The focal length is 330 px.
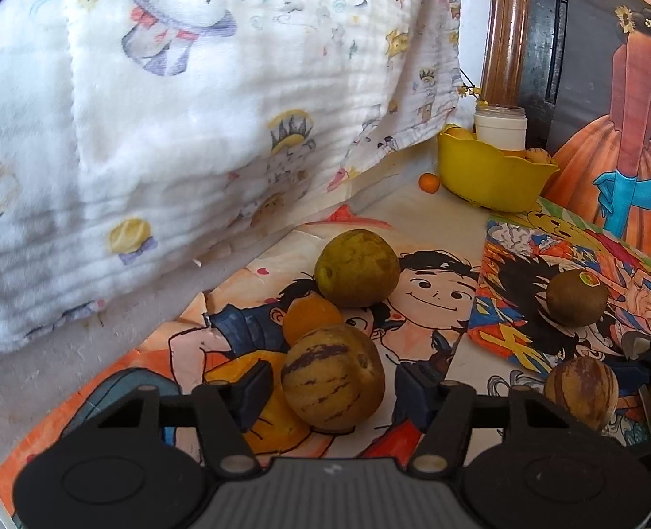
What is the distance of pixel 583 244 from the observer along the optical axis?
41.8 centimetres

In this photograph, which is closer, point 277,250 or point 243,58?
point 243,58

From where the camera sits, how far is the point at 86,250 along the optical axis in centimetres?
8.1

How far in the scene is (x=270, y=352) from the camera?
183 millimetres

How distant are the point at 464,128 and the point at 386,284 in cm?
40.2

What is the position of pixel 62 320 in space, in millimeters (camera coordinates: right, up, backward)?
(-96, -18, -90)

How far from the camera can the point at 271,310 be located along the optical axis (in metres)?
0.21

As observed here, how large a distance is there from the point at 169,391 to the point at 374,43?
22.3 centimetres

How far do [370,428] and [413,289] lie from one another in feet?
0.44

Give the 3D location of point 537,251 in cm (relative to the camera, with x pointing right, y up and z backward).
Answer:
(26.5, 2.1, -35.0)

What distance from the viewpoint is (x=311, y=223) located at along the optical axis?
0.983 feet

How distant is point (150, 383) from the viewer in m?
0.14

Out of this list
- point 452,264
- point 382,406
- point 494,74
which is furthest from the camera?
point 494,74

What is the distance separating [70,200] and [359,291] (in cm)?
16.7

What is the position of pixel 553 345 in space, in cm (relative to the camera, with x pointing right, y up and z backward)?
(18.1, -6.1, -20.9)

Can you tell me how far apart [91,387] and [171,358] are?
5.0 centimetres

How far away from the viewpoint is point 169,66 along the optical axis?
3.00 inches

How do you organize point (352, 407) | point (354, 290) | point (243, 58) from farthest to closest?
point (354, 290) → point (352, 407) → point (243, 58)

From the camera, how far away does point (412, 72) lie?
32.1cm

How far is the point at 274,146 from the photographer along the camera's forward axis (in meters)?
0.13

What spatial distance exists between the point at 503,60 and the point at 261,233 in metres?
0.59

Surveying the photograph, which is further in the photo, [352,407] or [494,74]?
[494,74]
